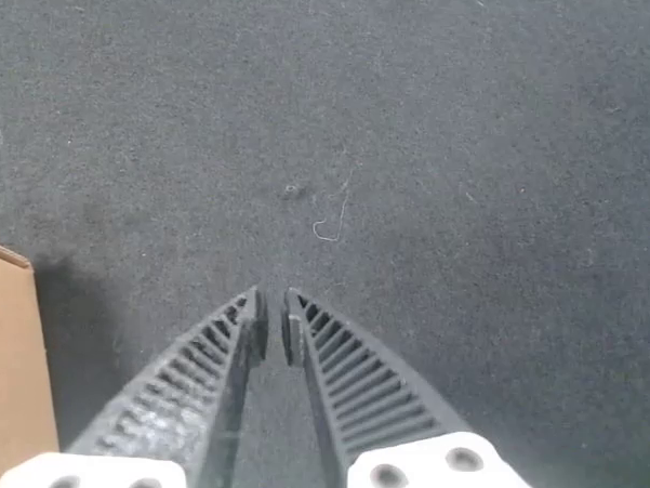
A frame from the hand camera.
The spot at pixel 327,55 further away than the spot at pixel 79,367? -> yes
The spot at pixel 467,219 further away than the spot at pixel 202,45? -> no
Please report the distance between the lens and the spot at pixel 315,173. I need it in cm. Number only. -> 19.7
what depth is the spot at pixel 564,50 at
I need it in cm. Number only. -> 20.1
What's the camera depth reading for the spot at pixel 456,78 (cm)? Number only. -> 20.2
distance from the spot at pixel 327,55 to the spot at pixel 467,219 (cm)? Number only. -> 9.3
